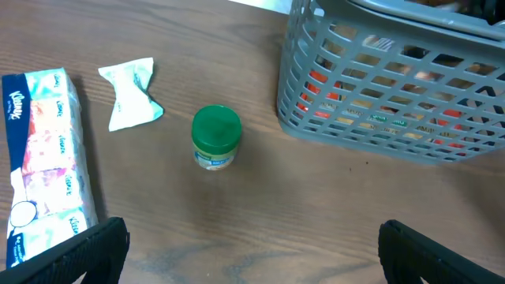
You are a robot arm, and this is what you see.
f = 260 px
Let me know whether the green-lidded jar at column 216, row 136 exceeds 3 inches in width. nope
Roughly how long would you say the green-lidded jar at column 216, row 136 is? A rough figure will do. Write numbers in words. four inches
How far are the tissue pack at column 43, row 158 and the green-lidded jar at column 216, row 136 from each other? A rough figure will do. Write numbers in words. eight inches
What is the distance between the camera and the green-lidded jar at column 216, row 136? A rough figure will do. Write numbers in words. thirteen inches
Looking at this photo, what's the depth of the tissue pack at column 43, row 158? A rough figure will do. Write numbers in words. twelve inches
